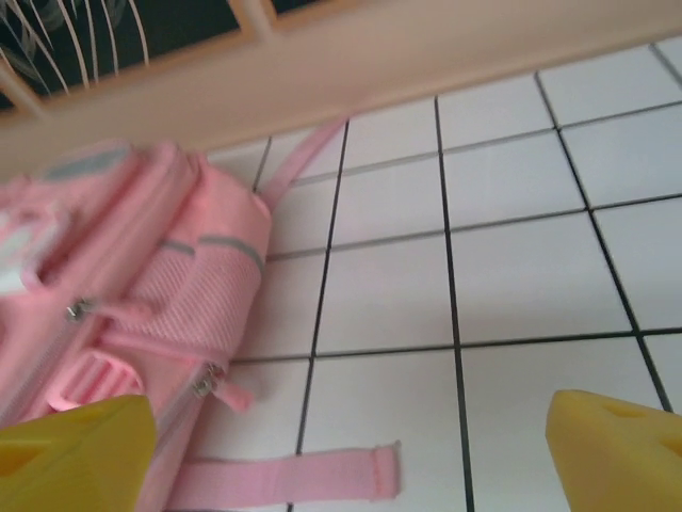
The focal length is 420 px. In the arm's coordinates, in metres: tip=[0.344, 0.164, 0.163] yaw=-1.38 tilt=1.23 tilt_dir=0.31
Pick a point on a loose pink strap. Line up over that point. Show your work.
Loose pink strap: pixel (288, 475)
Going straight down, the gripper lands: below the picture
Offset right in the picture ≈ -0.091 m
Offset up in the picture ≈ 0.038 m
Picture right, in the arm's axes = (cos(yaw), sin(yaw)) = (cos(-1.38), sin(-1.38)) = (0.190, -0.982)
Picture up, in the arm's axes = (-sin(yaw), cos(yaw)) = (0.982, 0.190)
Move = offset right × picture right + offset up × picture up = -0.091 × (0.190, -0.982) + 0.038 × (0.982, 0.190) = (0.020, 0.097) m
Target = tip + move = (0.344, 0.164) + (0.020, 0.097) = (0.364, 0.261) m
Length of the move = √(0.020² + 0.097²) = 0.099 m
Lined up already (within 0.02 m)? 0.099 ≥ 0.02, so no
